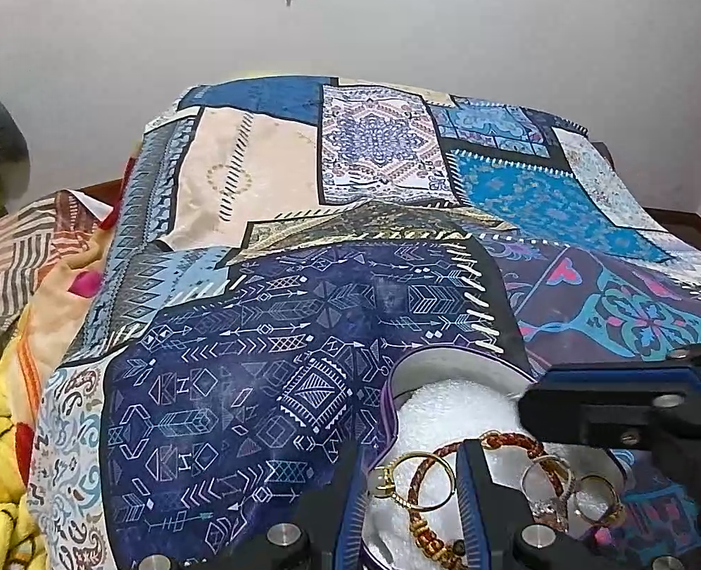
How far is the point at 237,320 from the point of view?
0.683ft

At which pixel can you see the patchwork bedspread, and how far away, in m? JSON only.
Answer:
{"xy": [272, 356], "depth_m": 0.194}

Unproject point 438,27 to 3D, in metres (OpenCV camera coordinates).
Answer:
(0.245, -0.835, 1.190)

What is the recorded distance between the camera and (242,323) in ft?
0.679

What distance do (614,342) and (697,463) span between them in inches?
6.52

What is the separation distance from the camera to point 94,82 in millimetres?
1108

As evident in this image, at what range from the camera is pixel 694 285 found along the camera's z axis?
29.3 centimetres

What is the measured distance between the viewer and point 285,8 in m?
1.106

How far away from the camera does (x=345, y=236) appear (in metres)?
0.279

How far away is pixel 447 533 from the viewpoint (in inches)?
4.66

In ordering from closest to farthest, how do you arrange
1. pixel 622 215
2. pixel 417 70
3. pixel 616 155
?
pixel 622 215 → pixel 417 70 → pixel 616 155

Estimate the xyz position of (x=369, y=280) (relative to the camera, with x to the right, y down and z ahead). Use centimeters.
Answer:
(1.0, -0.3, 22.5)

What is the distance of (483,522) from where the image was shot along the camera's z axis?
0.074 metres

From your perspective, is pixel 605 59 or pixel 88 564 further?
pixel 605 59

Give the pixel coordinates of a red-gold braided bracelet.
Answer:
(429, 540)

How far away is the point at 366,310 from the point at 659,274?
251mm

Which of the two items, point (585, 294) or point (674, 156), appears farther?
point (674, 156)

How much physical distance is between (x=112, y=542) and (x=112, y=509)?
0.050 feet

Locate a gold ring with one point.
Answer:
(413,480)

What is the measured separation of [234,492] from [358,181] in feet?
1.410
